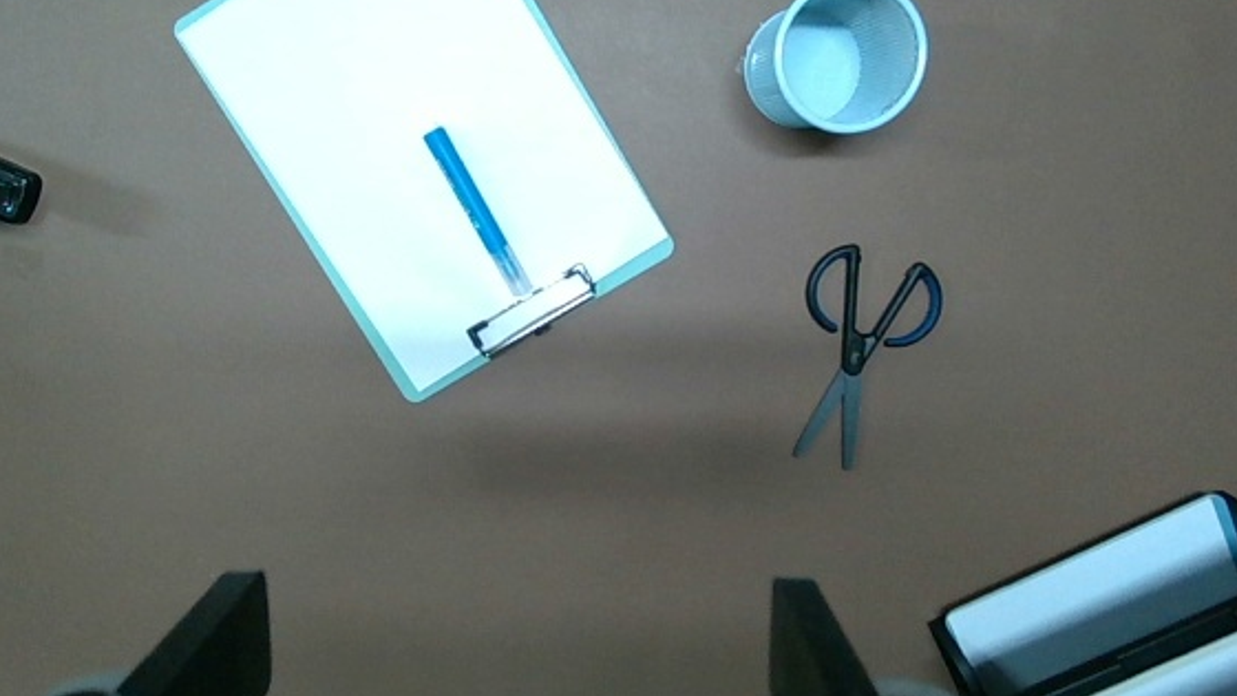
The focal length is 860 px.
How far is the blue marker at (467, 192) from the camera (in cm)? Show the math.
Actual size ≈ 12.9 cm
Opposite edges: (433, 132), (525, 295)
Size in the image = √((525 − 433)² + (295 − 132)²) = 187 px
Distance from the camera = focal length × actual size ÷ size in the image = 860 × 12.9 ÷ 187 = 59.3 cm
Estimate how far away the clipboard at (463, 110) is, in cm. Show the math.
Actual size ≈ 22.1 cm
Opposite edges: (290, 214), (561, 52)
Size in the image = √((561 − 290)² + (214 − 52)²) = 316 px
Distance from the camera = focal length × actual size ÷ size in the image = 860 × 22.1 ÷ 316 = 60.1 cm
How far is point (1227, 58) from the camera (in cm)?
59.1
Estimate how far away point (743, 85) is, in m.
0.592
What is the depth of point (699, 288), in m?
0.611
